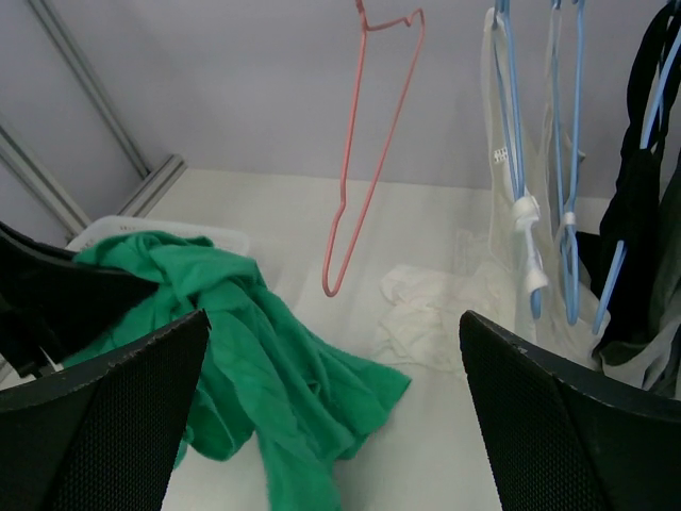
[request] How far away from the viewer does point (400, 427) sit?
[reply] About 527 millimetres
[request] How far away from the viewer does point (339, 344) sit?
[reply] About 624 millimetres
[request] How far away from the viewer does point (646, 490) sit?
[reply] About 61 millimetres
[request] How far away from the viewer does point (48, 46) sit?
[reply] About 822 millimetres
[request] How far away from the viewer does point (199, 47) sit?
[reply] About 763 millimetres
